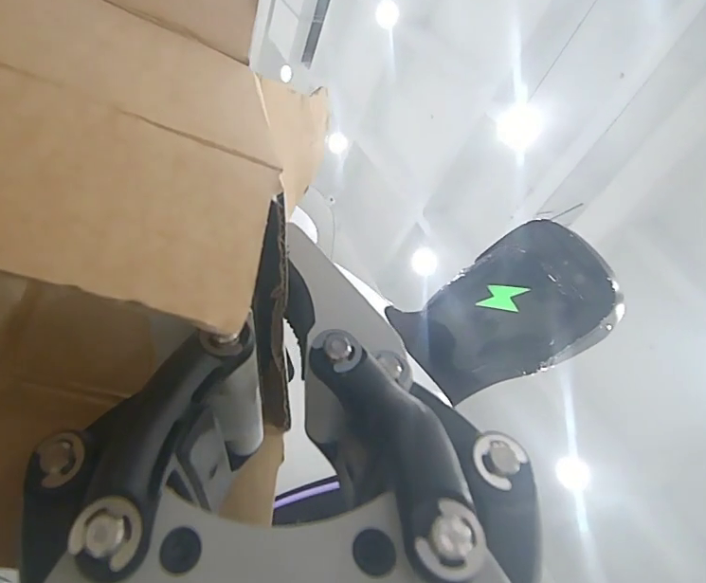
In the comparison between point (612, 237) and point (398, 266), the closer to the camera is point (612, 237).
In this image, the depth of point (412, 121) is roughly 5.19 m.
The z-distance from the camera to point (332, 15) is 5.46 m.
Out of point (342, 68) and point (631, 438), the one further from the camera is point (342, 68).
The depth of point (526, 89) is 4.52 m.
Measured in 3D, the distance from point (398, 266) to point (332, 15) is 3.33 m.
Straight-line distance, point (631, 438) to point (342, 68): 4.91 m.
